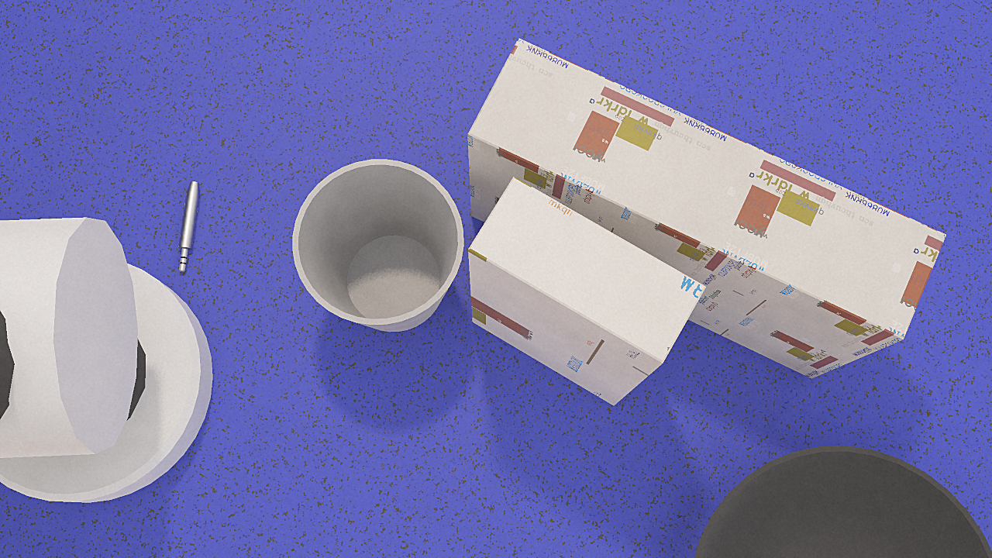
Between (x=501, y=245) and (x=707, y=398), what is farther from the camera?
(x=707, y=398)

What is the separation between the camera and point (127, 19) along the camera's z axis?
0.668 meters

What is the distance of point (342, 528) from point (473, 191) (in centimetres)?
20.4

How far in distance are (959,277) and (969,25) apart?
0.165 metres

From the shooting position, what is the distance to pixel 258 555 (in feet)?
1.960

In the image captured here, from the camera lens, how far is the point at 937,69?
2.186ft

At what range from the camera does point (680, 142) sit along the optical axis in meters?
0.504

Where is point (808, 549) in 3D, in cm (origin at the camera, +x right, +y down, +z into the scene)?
(17.6, 15.2, 59.7)

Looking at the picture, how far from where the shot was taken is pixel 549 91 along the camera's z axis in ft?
1.671

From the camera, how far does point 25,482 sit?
57.1 cm

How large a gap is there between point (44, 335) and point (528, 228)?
0.201m

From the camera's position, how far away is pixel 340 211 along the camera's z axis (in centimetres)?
57.9

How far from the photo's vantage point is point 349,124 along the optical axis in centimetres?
65.4

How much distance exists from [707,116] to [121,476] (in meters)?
0.401

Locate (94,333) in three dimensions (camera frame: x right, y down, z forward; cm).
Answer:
(-17.4, 2.4, 46.1)

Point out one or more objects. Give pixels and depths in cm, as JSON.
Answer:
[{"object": "cup", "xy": [378, 244], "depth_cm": 63.3}]
